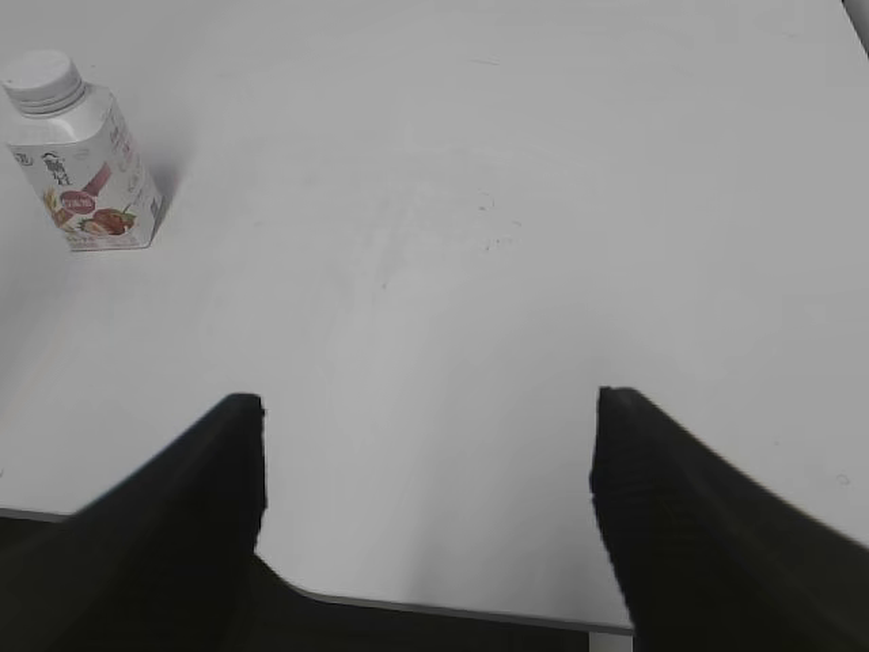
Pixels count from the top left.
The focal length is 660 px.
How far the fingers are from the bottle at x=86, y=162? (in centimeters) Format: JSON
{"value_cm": 33.9}
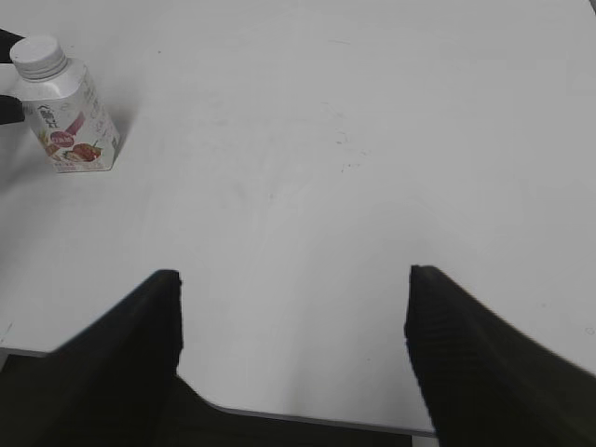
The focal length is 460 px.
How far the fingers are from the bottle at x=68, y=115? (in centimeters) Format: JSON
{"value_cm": 34.0}
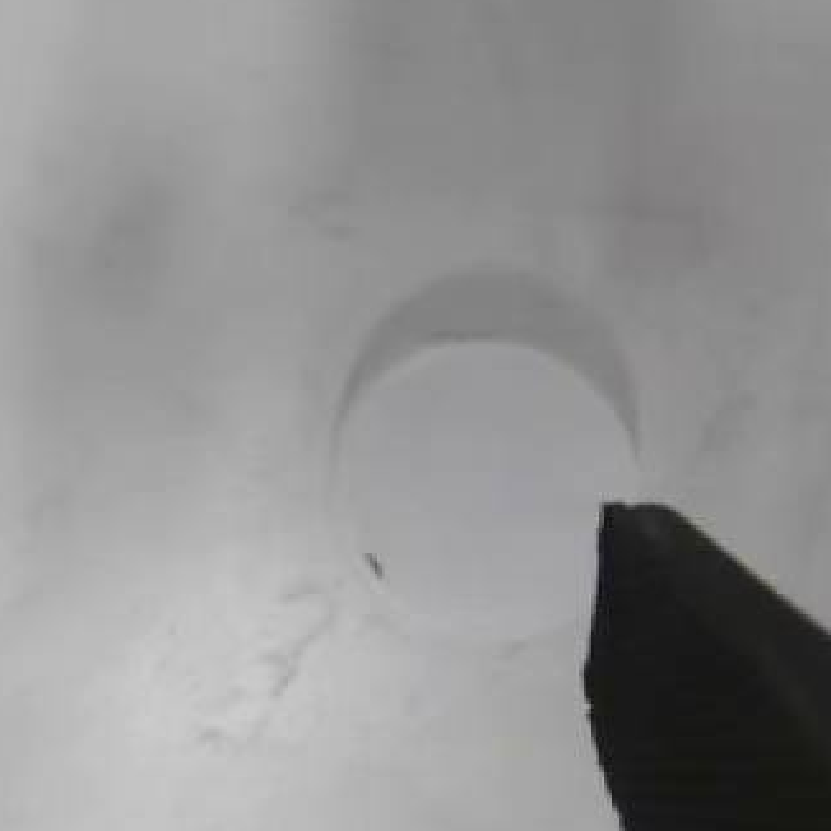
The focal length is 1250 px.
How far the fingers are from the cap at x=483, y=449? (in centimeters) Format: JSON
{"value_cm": 4.1}
